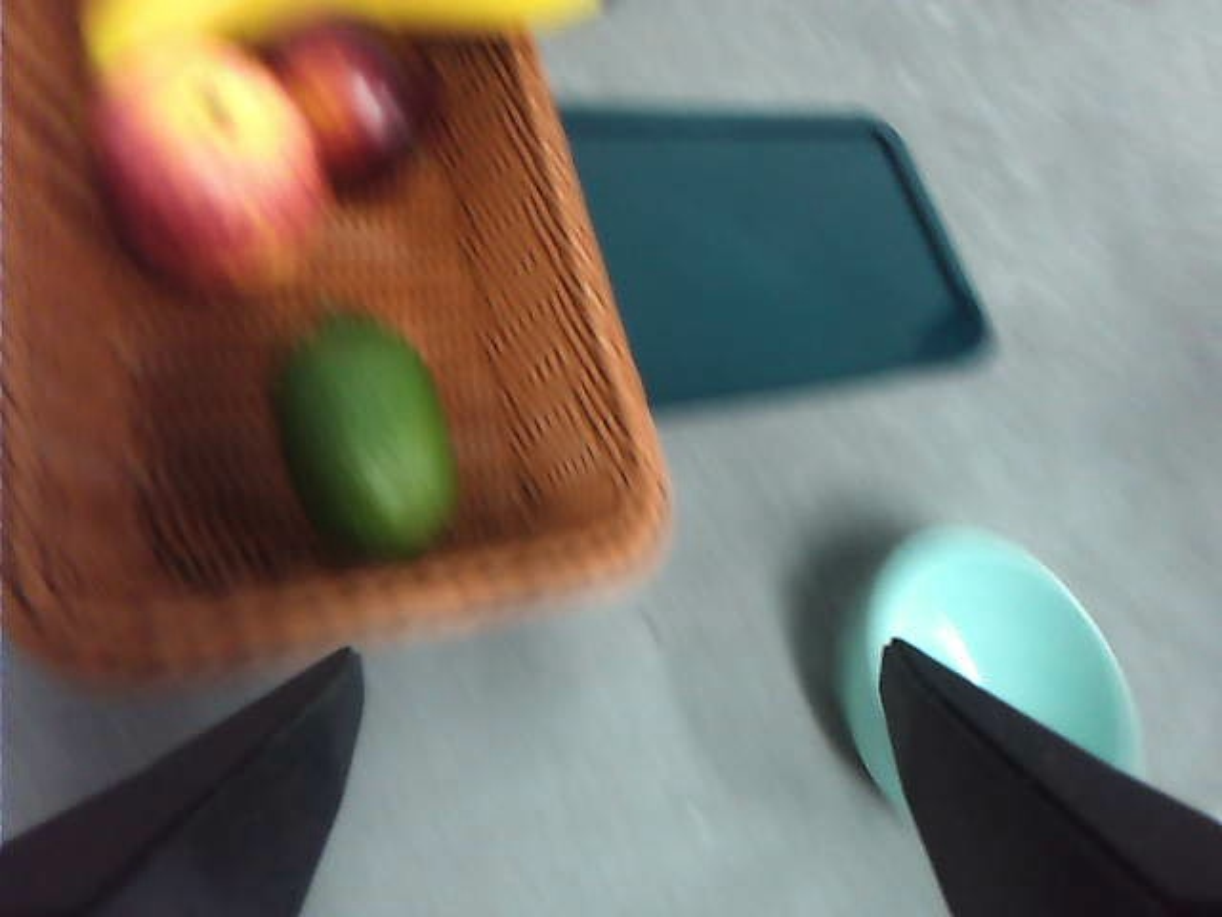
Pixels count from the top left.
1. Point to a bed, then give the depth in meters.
I can't spot any bed.
